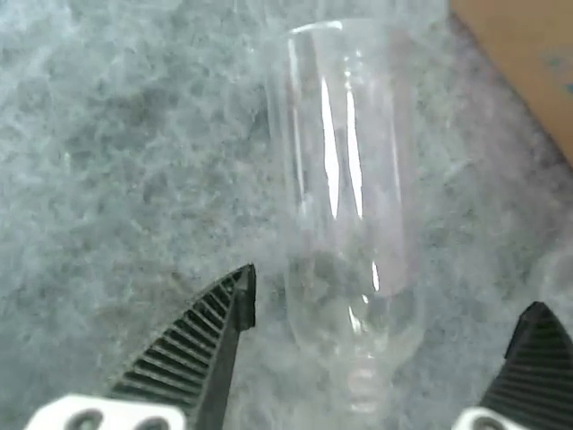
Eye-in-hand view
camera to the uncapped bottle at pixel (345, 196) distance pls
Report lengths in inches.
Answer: 5.3 inches.
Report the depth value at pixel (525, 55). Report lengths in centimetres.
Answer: That's 12.6 centimetres.
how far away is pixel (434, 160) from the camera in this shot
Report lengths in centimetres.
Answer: Approximately 14.4 centimetres.
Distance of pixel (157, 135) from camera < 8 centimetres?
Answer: Nope.
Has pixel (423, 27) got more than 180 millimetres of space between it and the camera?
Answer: Nope.
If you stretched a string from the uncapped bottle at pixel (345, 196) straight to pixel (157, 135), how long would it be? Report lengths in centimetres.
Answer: Close to 6.9 centimetres.
